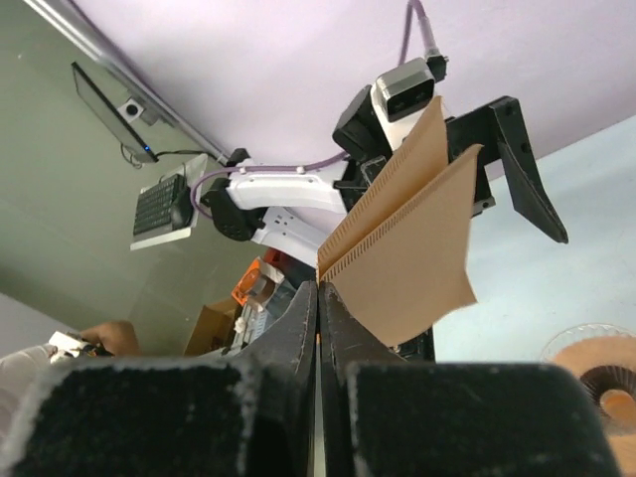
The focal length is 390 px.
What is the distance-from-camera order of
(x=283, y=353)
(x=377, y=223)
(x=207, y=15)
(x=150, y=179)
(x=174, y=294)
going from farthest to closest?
1. (x=174, y=294)
2. (x=150, y=179)
3. (x=207, y=15)
4. (x=377, y=223)
5. (x=283, y=353)

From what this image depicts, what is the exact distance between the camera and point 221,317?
63.26 inches

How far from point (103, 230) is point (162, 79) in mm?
996

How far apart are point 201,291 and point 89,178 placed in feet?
2.192

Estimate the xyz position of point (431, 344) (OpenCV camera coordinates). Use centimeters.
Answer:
(19.2, 18.1, 68.1)

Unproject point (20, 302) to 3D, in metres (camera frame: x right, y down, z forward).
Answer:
(-1.433, 0.292, 1.822)

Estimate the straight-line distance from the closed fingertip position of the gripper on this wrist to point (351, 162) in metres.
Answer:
0.369

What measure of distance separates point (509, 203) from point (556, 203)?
3.40 inches

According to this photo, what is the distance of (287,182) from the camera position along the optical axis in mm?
526

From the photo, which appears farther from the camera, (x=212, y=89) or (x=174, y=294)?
(x=174, y=294)

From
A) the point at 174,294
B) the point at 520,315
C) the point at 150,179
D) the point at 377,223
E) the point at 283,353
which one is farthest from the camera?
the point at 174,294

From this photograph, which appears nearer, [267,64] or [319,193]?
[319,193]

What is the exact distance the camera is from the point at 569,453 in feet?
0.096

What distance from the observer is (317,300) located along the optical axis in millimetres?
117

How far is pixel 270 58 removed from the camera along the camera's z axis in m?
0.745

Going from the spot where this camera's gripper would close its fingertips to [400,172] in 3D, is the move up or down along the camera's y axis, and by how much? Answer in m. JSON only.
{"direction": "up", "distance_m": 0.043}

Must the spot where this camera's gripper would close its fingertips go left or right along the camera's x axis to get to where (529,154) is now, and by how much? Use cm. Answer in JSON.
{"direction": "right", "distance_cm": 17.0}

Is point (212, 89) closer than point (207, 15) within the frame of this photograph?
No

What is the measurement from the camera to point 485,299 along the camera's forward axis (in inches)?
26.11

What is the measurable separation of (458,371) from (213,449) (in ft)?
0.069

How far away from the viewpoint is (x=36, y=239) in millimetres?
1614

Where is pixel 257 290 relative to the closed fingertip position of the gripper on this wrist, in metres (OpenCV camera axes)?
(-0.167, 0.112, 0.863)

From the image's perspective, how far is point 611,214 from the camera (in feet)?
1.981

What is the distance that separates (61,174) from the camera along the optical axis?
1.428 meters

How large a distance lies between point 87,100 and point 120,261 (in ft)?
3.491

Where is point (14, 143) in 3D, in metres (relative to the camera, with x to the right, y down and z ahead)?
(-1.088, -0.344, 1.357)

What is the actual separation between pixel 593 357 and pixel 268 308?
2.604 ft
